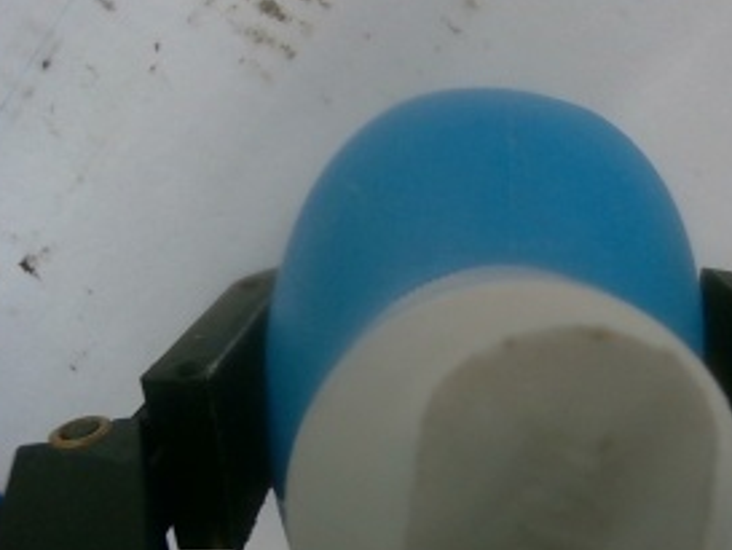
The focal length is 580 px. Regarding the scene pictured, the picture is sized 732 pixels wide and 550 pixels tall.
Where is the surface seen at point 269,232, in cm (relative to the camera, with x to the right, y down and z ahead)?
(-3.6, -1.6, 23.0)

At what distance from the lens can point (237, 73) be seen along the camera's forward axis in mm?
224

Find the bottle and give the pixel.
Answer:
(483, 366)

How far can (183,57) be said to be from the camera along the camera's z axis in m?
0.23

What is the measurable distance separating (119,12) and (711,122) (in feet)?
0.73

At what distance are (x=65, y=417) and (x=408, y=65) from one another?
0.634ft

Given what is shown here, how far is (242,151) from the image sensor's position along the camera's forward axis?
0.745ft

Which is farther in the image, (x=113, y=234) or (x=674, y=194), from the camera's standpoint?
(x=113, y=234)

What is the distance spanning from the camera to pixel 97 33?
0.23 meters

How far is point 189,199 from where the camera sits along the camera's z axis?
0.760 feet

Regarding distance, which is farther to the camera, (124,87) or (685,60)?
(124,87)

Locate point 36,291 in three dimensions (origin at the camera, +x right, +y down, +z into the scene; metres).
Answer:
(-0.126, 0.006, 0.243)

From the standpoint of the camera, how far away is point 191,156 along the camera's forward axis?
229mm

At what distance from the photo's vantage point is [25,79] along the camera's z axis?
233mm

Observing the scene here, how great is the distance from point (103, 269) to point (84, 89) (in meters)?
0.07

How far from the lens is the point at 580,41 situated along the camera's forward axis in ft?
0.68
